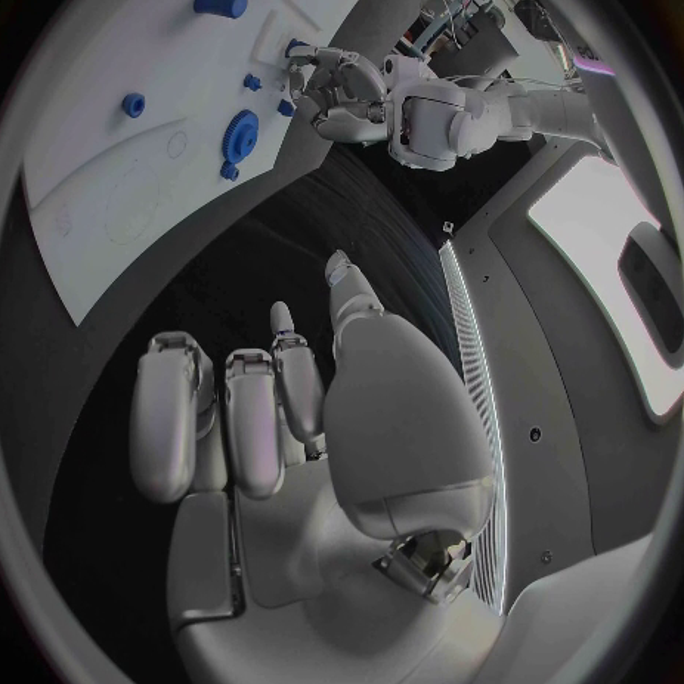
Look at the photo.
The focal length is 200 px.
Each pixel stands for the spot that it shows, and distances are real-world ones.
Tell me the distance between the point at (477, 182) and the point at (497, 266).
Answer:
1.30 m
I want to know how far the point at (497, 266) is from the camera.
Answer:
1.65 m
Now find how far the point at (469, 346) is from the point at (500, 429).
Answer:
0.70 m
Camera distance of the point at (477, 182)?
Answer:
2.10 m
How far does the camera sit from the point at (469, 346)?
Answer:
1.57 m
Which is farther out, the point at (500, 429) or the point at (195, 161)?
Answer:
The point at (500, 429)
Distance of the point at (195, 161) relative to the point at (220, 145)?
Answer:
0.04 m
